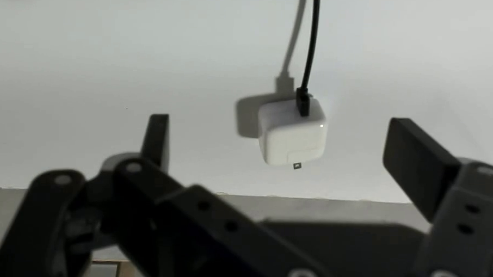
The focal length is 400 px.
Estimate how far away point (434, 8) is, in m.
0.255
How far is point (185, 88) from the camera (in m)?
0.281
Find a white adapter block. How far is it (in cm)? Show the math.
Location: (292, 133)
Edges: (259, 134), (326, 129)
Apparent size = √((326 − 259)² + (134 − 129)²) = 67 px
Physical size ≈ 4.7 cm
Depth = focal length × physical size / apparent size = 400 × 4.7 / 67 = 28.1 cm
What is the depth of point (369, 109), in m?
0.317
